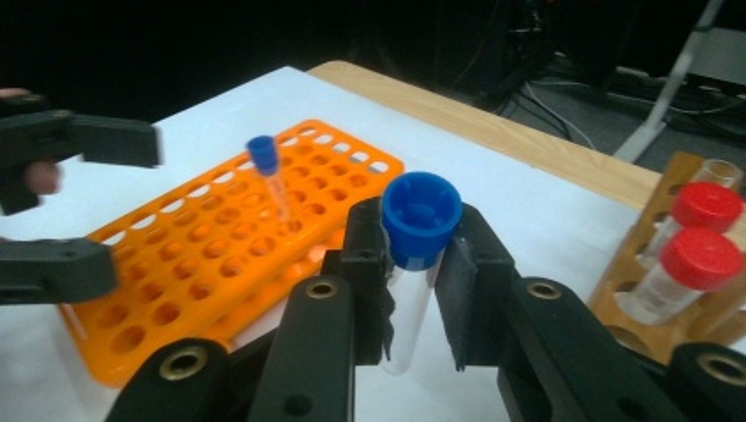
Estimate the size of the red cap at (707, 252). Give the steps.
True size ≈ 2.3 cm
Edges: (679, 281), (724, 236)
Apparent size = √((724 - 679)² + (281 - 236)²) = 64 px
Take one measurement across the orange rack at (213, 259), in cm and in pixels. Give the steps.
True size ≈ 23.9 cm
Edges: (73, 337), (399, 164)
Apparent size = √((399 - 73)² + (337 - 164)²) = 369 px
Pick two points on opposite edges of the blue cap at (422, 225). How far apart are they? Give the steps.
True size ≈ 2.1 cm
Edges: (422, 173), (422, 268)
Apparent size = 268 - 173 = 95 px
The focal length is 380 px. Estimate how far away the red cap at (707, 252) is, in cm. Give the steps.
Depth = focal length · true size / apparent size = 380 · 2.3 / 64 = 13.7 cm
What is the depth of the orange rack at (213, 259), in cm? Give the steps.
Depth = focal length · true size / apparent size = 380 · 23.9 / 369 = 24.6 cm
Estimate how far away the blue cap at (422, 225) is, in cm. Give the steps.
Depth = focal length · true size / apparent size = 380 · 2.1 / 95 = 8.4 cm
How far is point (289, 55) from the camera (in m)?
1.360
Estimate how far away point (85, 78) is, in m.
0.829
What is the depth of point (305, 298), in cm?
6.7
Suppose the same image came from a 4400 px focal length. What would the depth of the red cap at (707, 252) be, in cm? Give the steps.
Depth = focal length · true size / apparent size = 4400 · 2.3 / 64 = 158.1 cm
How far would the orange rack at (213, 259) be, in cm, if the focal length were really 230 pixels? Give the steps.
Depth = focal length · true size / apparent size = 230 · 23.9 / 369 = 14.9 cm
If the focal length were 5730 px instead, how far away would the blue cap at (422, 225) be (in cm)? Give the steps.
Depth = focal length · true size / apparent size = 5730 · 2.1 / 95 = 126.7 cm
